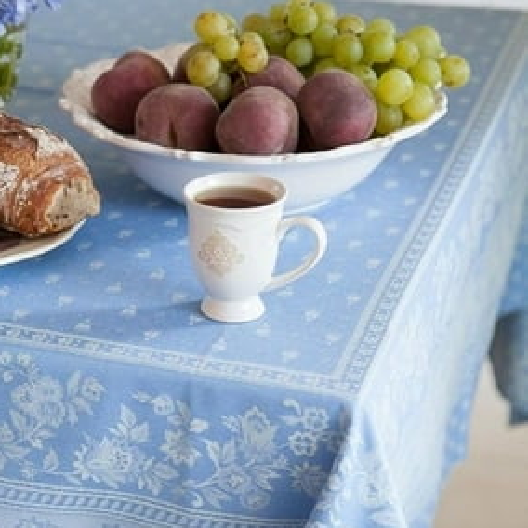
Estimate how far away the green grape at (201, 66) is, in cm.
153.8
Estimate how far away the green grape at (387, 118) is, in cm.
157.8
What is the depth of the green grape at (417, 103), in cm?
157.7
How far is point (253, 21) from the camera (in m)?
1.65
